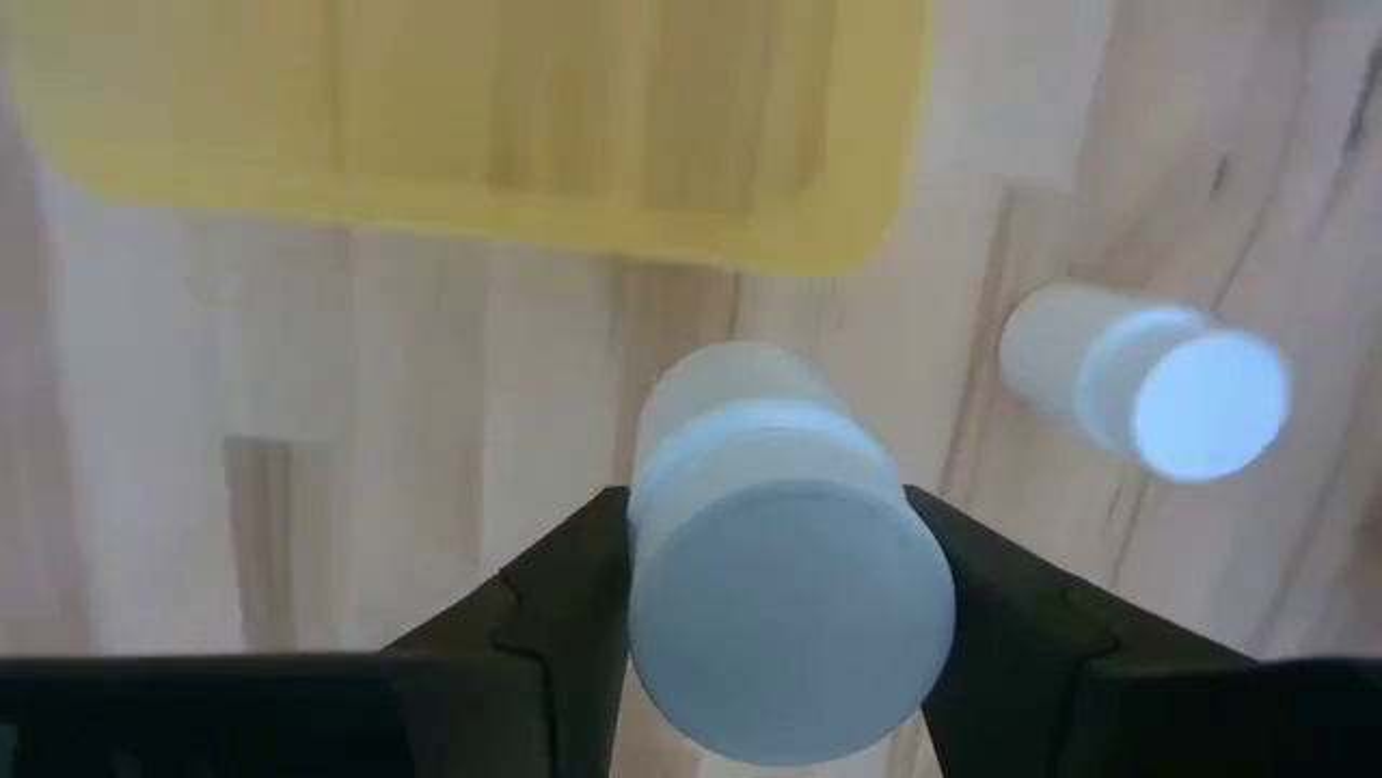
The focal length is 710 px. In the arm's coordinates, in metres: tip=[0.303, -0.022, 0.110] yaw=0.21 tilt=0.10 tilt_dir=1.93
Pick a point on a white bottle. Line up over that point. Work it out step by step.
White bottle: at (778, 552)
Spot straight below the gripper: (763, 514)
Gap right in the picture ~ -0.001 m
Gap up in the picture ~ 0.009 m, after correcting for the viewing angle (in raw pixels, the point is below the landing spot)
Picture right, in the arm's axes = (cos(yaw), sin(yaw)) = (cos(0.21), sin(0.21)) = (0.978, 0.208)
Picture up, in the arm's axes = (-sin(yaw), cos(yaw)) = (-0.208, 0.978)
Move = gap right * picture right + gap up * picture up = -0.001 * (0.978, 0.208) + 0.009 * (-0.208, 0.978) = (-0.003, 0.009) m
Target = tip + move = (0.303, -0.022) + (-0.003, 0.009) = (0.300, -0.013) m
Length of the move = sqrt((-0.003)**2 + 0.009**2) = 0.009 m
Lined up before the move (within 0.02 m)? 0.009 < 0.02, so yes
